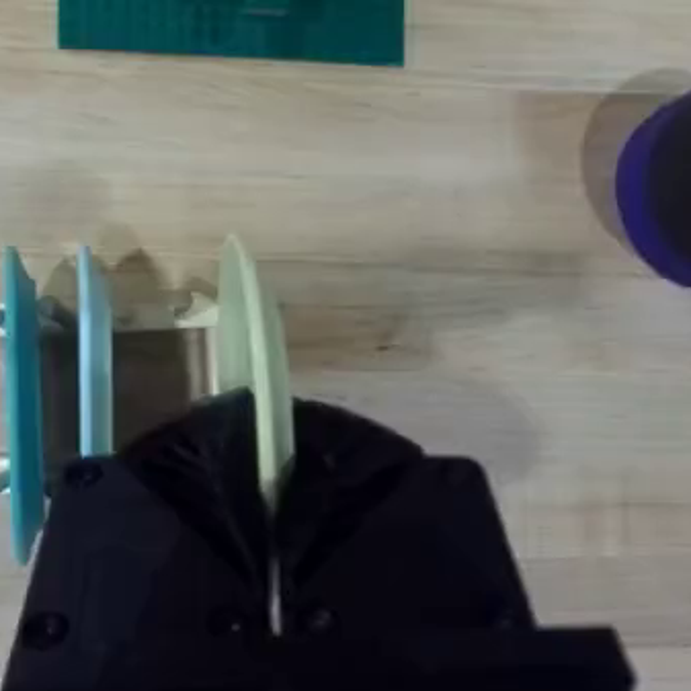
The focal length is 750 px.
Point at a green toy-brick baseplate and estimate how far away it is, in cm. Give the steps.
Position in the image: (349, 31)
Edge pixels: (60, 32), (402, 32)
Apparent size = 402 - 60 = 342 px
Real size ≈ 16.0 cm
Distance = focal length * real size / apparent size = 750 * 16.0 / 342 = 35.1 cm
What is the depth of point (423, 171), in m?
0.362
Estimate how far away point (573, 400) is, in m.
0.369
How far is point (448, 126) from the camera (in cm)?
36.3
